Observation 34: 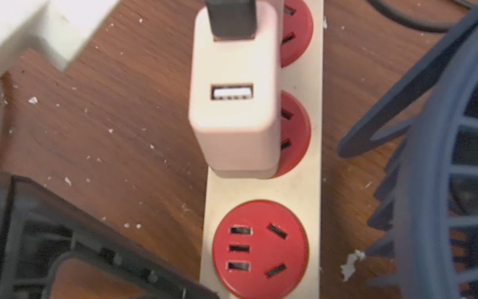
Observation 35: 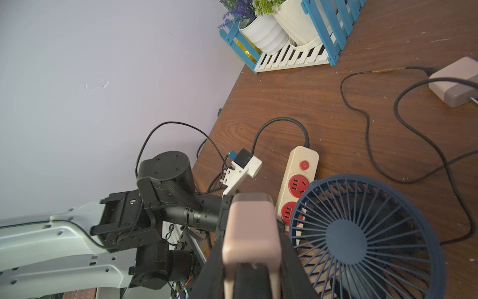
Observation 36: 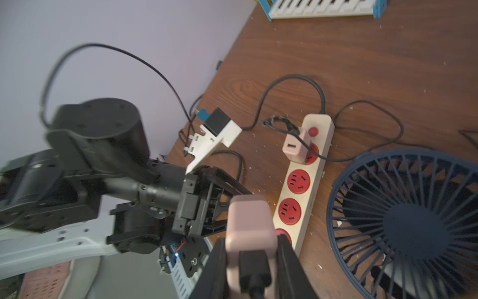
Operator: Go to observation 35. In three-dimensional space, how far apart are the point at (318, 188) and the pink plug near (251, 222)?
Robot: Approx. 144 mm.
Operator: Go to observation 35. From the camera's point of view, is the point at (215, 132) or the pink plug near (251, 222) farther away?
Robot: The point at (215, 132).
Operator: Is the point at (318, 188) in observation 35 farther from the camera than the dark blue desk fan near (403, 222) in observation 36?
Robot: Yes.
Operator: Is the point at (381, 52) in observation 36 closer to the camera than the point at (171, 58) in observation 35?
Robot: Yes.
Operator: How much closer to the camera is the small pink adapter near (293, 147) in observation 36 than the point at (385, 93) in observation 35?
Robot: 45 mm.
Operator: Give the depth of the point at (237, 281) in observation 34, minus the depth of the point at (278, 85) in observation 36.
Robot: -249 mm.
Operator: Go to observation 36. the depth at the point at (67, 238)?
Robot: Approx. 271 mm.
